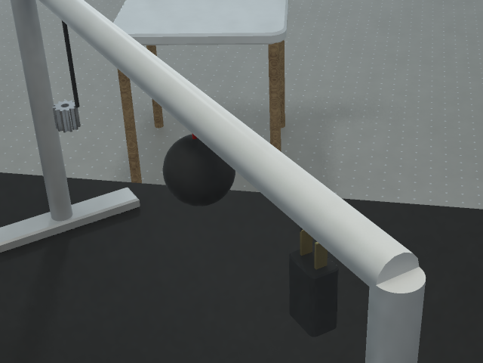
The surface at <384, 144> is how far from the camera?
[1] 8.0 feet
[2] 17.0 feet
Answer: [1] 8.0 feet
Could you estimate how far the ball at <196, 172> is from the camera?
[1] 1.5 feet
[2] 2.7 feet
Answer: [1] 1.5 feet
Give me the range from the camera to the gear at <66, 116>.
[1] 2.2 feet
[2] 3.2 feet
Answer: [1] 2.2 feet
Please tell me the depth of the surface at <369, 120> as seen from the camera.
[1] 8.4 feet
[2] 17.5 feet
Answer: [1] 8.4 feet
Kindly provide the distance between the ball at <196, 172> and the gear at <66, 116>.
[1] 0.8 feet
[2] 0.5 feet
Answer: [1] 0.8 feet
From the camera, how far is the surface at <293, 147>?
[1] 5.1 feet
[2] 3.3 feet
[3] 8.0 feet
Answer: [3] 8.0 feet
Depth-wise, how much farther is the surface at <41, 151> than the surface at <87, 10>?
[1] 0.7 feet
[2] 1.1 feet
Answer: [1] 0.7 feet
